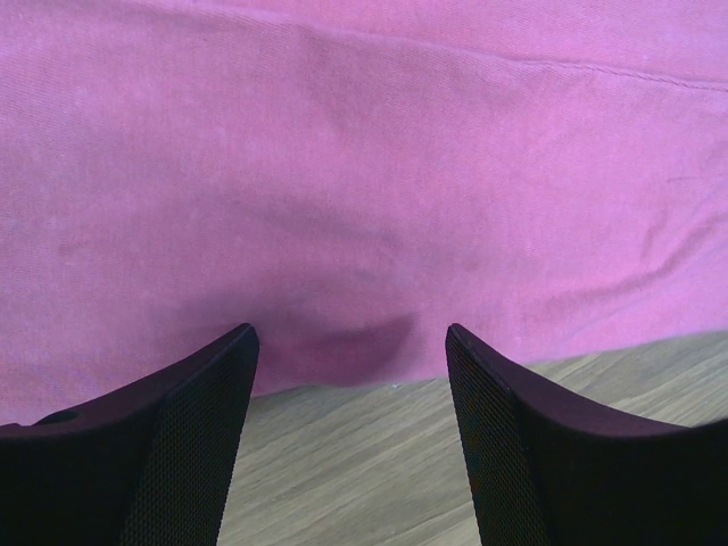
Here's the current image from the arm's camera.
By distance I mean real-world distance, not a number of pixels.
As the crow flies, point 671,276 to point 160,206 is 8.5 in.
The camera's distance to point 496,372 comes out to 3.9 in.
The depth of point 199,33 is 5.0 in.
